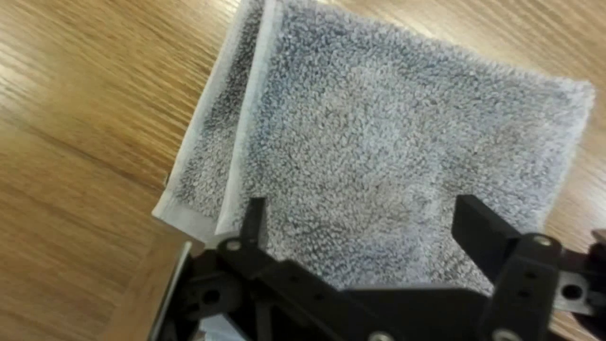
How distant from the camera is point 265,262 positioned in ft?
0.347

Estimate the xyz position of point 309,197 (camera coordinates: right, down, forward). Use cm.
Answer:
(0.3, 1.4, 19.0)

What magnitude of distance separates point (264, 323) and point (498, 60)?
18.2cm

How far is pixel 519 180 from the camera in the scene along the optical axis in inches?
7.67

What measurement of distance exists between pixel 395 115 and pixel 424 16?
55 mm

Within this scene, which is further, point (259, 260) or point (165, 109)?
point (165, 109)

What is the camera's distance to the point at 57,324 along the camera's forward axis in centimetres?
19.3

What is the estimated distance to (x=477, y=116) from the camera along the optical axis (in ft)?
0.633

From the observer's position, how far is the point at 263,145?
18.5cm

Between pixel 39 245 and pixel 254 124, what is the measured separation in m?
0.134

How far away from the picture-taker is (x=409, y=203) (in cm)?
19.4

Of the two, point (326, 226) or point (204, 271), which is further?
point (326, 226)

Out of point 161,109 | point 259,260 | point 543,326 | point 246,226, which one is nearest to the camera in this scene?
point 543,326

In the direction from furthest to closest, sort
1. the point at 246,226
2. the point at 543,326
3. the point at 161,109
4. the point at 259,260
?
1. the point at 161,109
2. the point at 246,226
3. the point at 259,260
4. the point at 543,326

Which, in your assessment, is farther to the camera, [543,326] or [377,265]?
[377,265]

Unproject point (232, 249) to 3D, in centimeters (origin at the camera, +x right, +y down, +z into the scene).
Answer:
(-2.3, 2.5, 11.4)

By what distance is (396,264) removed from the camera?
0.642ft

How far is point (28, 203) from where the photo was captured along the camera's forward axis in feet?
0.608

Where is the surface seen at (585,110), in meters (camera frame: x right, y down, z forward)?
(0.155, -0.034, 0.191)

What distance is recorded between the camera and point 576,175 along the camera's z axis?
0.655ft

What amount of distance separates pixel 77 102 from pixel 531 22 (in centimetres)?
24.4

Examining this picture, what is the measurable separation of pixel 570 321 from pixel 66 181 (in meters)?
0.300

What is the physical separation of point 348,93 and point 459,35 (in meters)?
0.068
